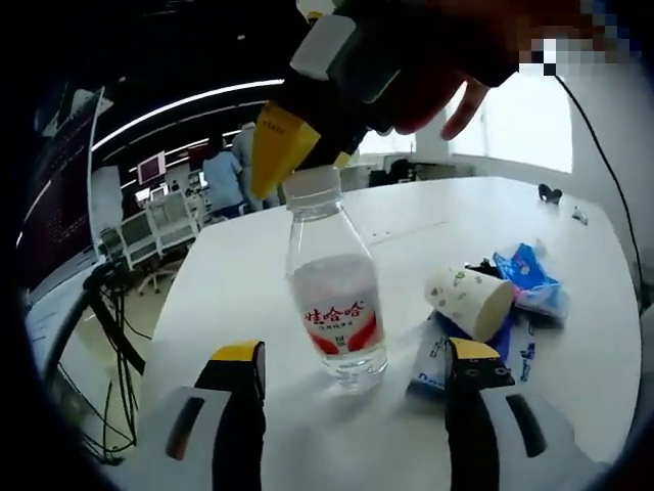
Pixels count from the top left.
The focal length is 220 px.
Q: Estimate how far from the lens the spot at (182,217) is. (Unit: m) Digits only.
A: 1.742
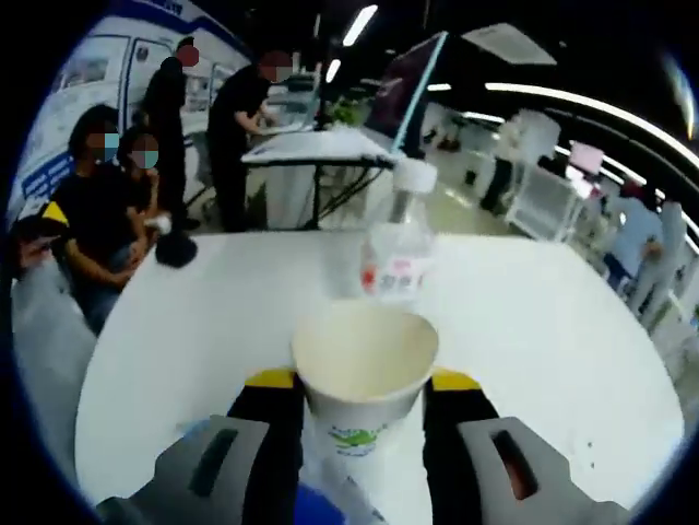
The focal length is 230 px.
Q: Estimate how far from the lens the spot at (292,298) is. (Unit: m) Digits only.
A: 0.276
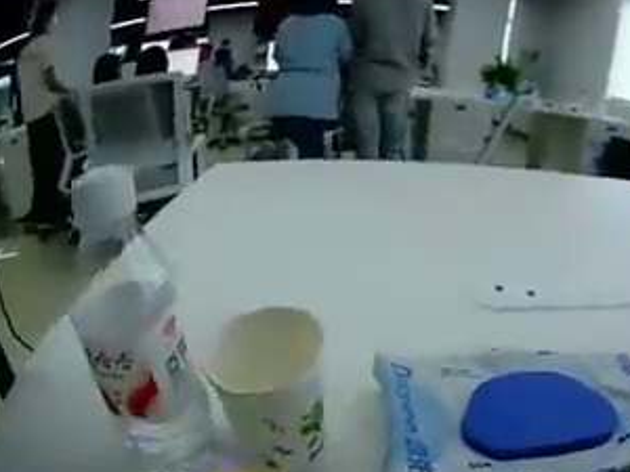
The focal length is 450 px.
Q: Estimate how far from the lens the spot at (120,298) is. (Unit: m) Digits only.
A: 0.195
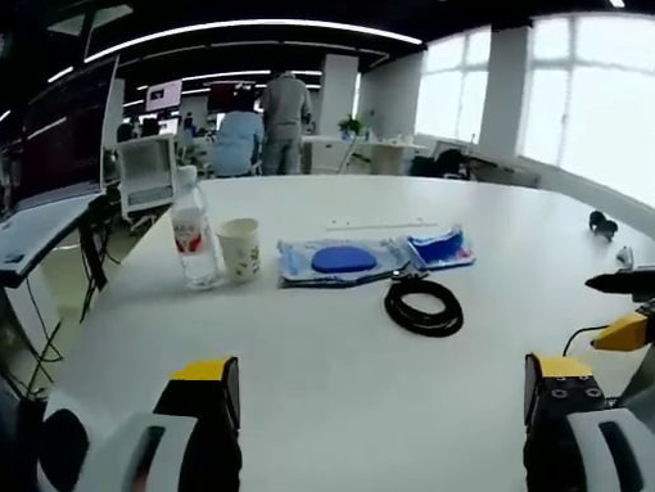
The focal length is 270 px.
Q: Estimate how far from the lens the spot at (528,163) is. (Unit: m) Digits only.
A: 2.168
